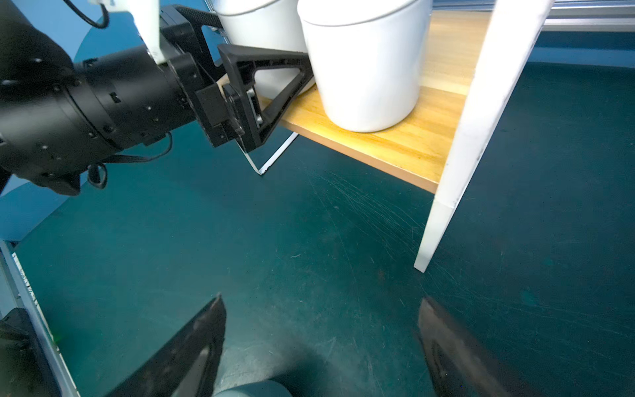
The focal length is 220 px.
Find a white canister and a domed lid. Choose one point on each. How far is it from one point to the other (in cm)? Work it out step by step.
White canister: pixel (364, 37), depth ~ 11.8 cm
Domed lid: pixel (327, 13), depth ~ 11.8 cm
Difference across the image ~ 2.3 cm
Depth difference = 11.8 - 11.8 = 0.0 cm
Distance = sqrt(difference across the image**2 + depth difference**2) = sqrt(2.3**2 + 0.0**2) = 2.3 cm
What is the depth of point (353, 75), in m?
0.14
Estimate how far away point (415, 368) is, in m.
0.22
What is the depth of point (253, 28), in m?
0.17
